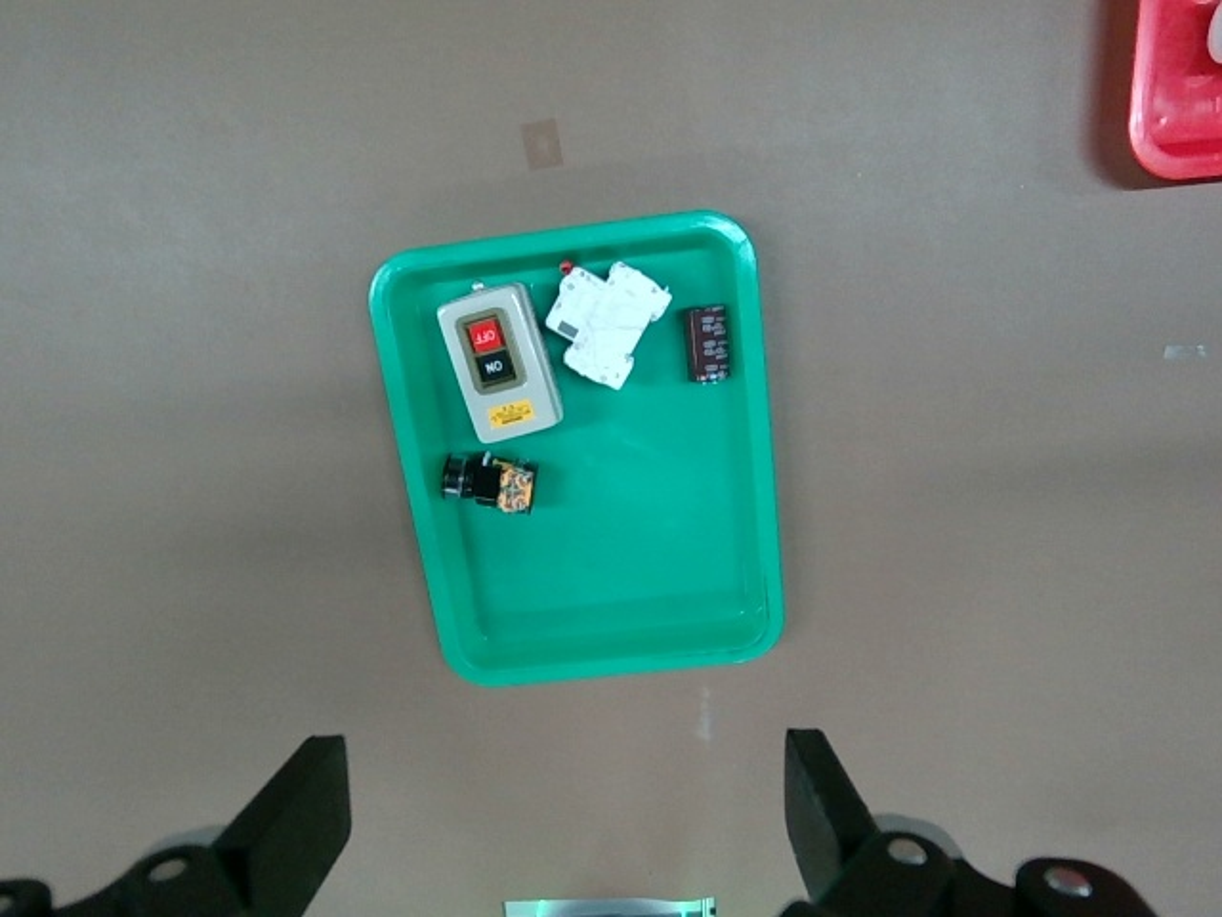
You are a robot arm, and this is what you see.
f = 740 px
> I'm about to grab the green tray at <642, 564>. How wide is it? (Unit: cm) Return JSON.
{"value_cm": 26.2}
